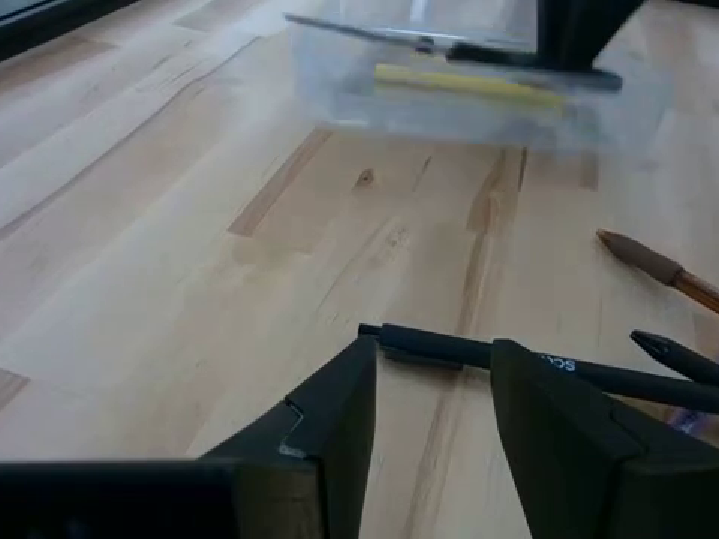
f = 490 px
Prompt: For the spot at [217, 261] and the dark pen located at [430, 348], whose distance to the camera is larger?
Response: spot at [217, 261]

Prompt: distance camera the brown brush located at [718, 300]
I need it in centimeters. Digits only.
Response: 20.1

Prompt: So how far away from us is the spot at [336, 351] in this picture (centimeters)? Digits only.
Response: 19.6

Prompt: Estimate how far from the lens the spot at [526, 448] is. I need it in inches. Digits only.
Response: 3.2

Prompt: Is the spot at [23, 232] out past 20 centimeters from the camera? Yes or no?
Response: yes

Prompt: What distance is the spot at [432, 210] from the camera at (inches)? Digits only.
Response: 10.2

